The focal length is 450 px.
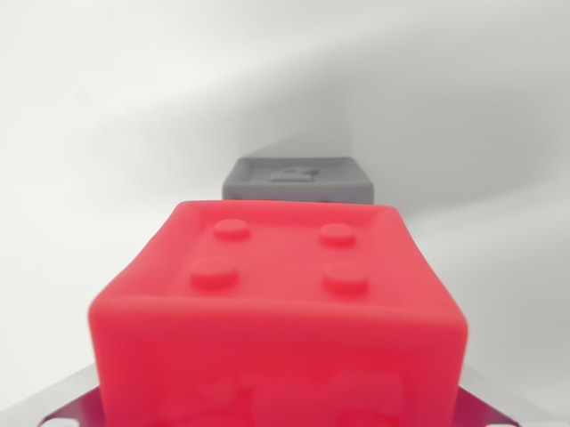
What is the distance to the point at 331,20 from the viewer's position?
7.73 inches

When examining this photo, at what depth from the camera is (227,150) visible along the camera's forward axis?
0.699 ft

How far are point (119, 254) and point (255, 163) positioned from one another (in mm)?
84

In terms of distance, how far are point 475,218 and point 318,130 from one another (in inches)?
3.50

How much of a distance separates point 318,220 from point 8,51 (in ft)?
0.594

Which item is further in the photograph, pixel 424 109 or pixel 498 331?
pixel 498 331

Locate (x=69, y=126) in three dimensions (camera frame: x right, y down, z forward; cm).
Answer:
(-10.3, -4.1, 21.0)

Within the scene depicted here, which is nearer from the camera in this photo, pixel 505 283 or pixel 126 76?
pixel 126 76

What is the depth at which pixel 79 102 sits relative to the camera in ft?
0.680

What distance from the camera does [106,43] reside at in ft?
0.654

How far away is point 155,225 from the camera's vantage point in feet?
0.736

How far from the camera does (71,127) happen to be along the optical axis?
21.0 centimetres

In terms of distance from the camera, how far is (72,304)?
238 millimetres

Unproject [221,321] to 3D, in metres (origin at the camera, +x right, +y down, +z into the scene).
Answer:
(-0.011, 0.016, 0.068)

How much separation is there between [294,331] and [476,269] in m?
0.188

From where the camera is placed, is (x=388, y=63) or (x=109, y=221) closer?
(x=388, y=63)

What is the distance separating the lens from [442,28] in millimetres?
197

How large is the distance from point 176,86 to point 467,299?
0.586ft

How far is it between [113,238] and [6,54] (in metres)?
0.095

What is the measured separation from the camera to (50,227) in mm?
225

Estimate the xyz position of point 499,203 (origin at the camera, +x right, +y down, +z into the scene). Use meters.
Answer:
(0.100, -0.006, 0.220)
